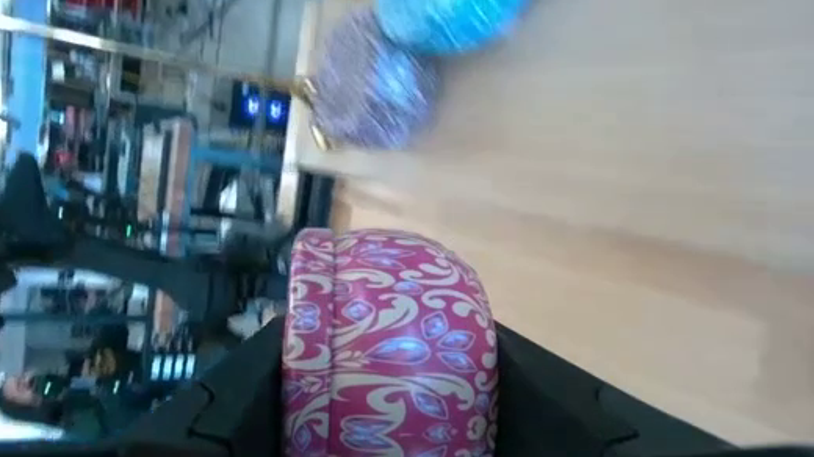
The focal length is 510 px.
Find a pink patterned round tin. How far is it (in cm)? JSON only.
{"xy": [388, 382], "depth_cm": 8.1}
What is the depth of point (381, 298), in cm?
8.7
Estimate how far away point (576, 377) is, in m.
0.078
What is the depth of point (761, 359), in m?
0.238
